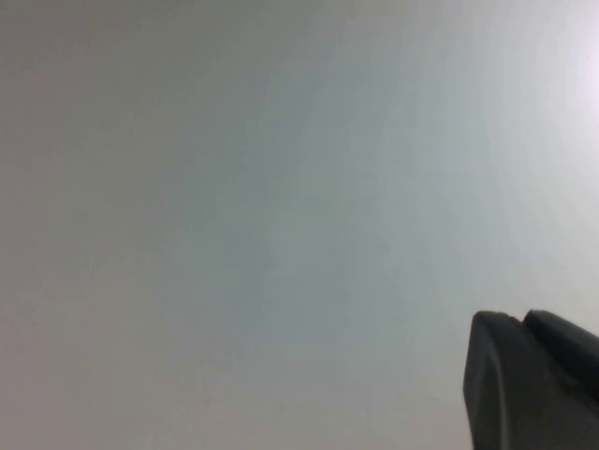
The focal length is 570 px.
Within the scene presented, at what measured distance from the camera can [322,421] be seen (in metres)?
0.764

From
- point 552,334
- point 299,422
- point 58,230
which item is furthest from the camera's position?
point 299,422

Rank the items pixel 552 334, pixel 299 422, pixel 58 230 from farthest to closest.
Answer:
pixel 299 422 > pixel 58 230 > pixel 552 334

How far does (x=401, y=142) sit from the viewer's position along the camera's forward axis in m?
0.783

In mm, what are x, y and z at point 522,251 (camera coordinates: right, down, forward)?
(323, 20, 817)

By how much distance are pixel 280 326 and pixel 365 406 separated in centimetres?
16.3

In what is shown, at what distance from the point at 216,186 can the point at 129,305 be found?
0.597 feet

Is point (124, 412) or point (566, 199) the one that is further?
point (566, 199)

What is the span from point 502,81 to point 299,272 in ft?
1.311

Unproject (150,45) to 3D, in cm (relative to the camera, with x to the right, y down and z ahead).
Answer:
(-17.6, -23.1, 68.8)

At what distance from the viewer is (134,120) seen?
691 millimetres

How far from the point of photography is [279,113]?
73.5 centimetres

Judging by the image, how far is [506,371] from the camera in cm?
8.5

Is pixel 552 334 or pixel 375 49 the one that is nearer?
pixel 552 334

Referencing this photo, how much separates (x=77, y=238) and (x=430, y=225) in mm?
460

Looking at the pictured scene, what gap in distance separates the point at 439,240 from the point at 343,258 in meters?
0.141

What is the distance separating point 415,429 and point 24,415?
1.641 ft

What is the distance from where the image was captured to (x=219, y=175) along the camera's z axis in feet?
2.356

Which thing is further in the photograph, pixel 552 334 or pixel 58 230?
pixel 58 230

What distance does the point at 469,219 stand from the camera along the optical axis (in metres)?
0.801

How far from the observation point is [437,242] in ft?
2.601

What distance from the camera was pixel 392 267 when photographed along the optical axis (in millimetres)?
784

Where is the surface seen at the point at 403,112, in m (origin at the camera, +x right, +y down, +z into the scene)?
(0.148, -0.172, 0.785)
